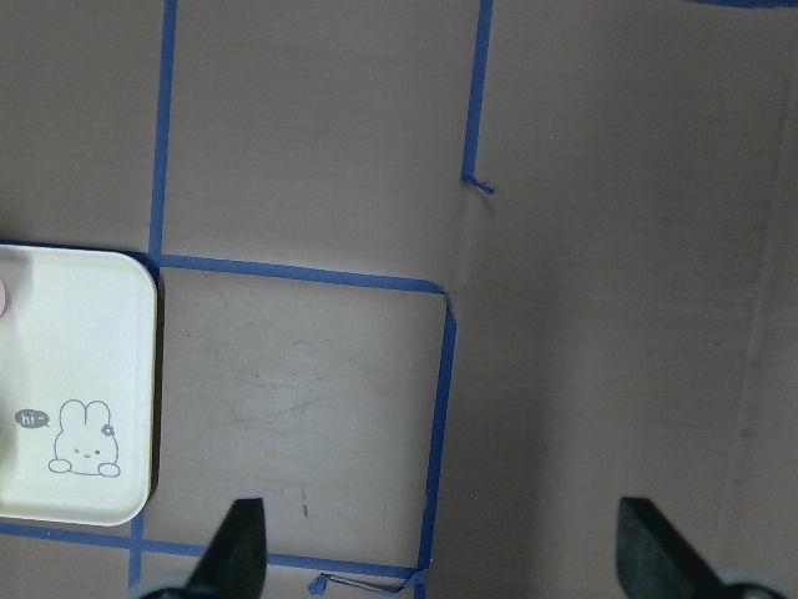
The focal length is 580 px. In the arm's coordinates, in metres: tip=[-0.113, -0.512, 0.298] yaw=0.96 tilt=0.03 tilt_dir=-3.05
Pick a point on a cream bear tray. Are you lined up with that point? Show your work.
Cream bear tray: pixel (79, 315)
Where the gripper would land: (425, 342)
Offset right in the image: about -0.279 m
Offset up in the image: about 0.025 m
Image right, in the arm's axes = (cos(yaw), sin(yaw)) = (cos(0.96), sin(0.96)) = (0.574, 0.819)
Image up, in the arm's axes = (-sin(yaw), cos(yaw)) = (-0.819, 0.574)
Move = offset right * image right + offset up * image up = -0.279 * (0.574, 0.819) + 0.025 * (-0.819, 0.574) = (-0.181, -0.214) m
Goal = tip + move = (-0.113, -0.512) + (-0.181, -0.214) = (-0.294, -0.726) m
Distance to move = sqrt((-0.181)^2 + (-0.214)^2) = 0.280 m
Lined up (within 0.02 m)? 0.280 >= 0.02, so no
